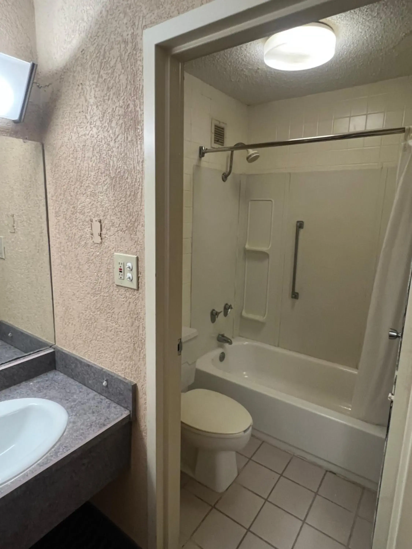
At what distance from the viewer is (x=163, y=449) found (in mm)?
1203

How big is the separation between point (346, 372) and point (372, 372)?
0.54 metres

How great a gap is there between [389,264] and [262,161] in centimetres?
130

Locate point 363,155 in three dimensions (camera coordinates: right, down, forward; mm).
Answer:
(1082, -819, 2219)

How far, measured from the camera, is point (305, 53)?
1.55m

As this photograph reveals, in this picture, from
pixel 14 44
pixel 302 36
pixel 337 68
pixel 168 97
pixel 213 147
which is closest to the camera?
pixel 168 97

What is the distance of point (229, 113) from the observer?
2396mm

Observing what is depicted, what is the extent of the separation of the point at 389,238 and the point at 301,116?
119 centimetres

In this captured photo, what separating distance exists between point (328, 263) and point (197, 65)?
158cm

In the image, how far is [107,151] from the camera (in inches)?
43.6

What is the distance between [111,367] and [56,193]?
73 centimetres

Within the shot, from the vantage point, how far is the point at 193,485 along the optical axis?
1.80 m

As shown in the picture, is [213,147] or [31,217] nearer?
[31,217]

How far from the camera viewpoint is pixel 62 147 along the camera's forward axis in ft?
4.10

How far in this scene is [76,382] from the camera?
136 centimetres

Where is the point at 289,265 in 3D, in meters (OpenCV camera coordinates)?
(0.67, -0.07, 2.59)

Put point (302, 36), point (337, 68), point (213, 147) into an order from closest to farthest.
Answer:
point (302, 36) < point (337, 68) < point (213, 147)

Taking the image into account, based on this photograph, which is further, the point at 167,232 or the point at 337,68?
the point at 337,68

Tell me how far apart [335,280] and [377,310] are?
0.60 m

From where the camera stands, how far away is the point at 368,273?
7.50 ft

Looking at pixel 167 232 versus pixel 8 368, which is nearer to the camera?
pixel 167 232

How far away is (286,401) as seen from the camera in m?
2.00

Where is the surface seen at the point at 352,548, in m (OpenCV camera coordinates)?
(0.66, 1.23, 1.45)
